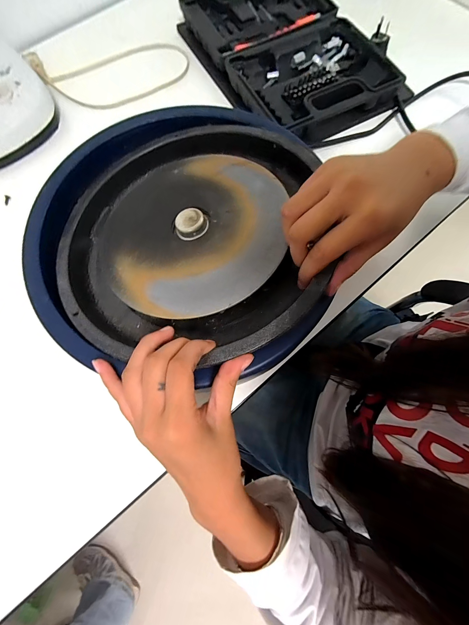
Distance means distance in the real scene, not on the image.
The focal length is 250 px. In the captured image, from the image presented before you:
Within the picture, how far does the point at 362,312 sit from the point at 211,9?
0.587 metres

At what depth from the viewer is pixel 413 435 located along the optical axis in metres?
0.216

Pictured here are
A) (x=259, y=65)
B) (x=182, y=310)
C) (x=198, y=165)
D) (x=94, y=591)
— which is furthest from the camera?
(x=94, y=591)

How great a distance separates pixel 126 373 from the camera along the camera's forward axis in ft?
0.584

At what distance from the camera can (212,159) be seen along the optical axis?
10.69 inches

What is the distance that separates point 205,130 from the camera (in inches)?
11.38

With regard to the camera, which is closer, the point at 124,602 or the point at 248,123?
the point at 248,123

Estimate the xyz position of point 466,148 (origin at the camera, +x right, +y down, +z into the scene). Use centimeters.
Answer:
(18.1, -12.7, 19.7)

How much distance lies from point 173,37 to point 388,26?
36.0 cm

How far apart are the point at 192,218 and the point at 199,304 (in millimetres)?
84

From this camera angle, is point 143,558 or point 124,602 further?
point 143,558

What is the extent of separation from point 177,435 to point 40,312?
16.9cm

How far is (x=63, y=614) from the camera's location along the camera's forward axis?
2.444 feet

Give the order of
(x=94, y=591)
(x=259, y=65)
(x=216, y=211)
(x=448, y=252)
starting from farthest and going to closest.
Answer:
(x=94, y=591) → (x=448, y=252) → (x=259, y=65) → (x=216, y=211)

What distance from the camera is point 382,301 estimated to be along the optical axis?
62.4 cm

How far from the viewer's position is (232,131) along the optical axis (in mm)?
281

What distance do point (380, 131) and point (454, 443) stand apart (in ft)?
1.383

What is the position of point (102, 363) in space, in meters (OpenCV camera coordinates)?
(-0.102, 0.041, 0.201)

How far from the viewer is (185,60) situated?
1.476 ft

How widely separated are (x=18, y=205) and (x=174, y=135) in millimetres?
258

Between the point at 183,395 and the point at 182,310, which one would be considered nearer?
the point at 183,395

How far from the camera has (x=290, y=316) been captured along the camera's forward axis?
0.189 m

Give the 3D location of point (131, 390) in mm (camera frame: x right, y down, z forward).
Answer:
(-70, 55, 176)
